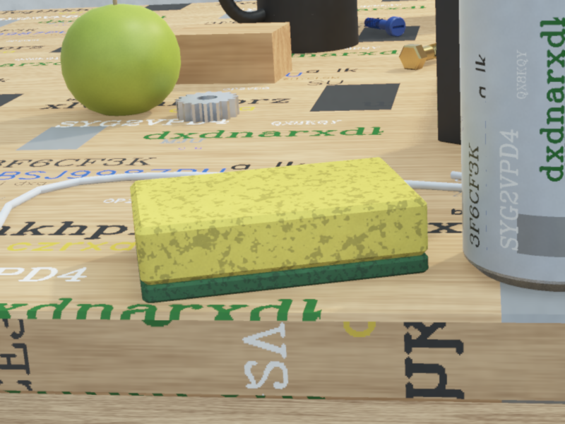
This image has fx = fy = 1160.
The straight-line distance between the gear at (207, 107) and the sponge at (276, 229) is 268 millimeters.
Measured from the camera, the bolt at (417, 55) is 744 millimeters away.
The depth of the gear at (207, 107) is 633 millimeters.
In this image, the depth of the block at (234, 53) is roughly 735 millimeters.
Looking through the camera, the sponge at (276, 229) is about 375 millimeters away.
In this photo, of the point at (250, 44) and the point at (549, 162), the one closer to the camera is the point at (549, 162).
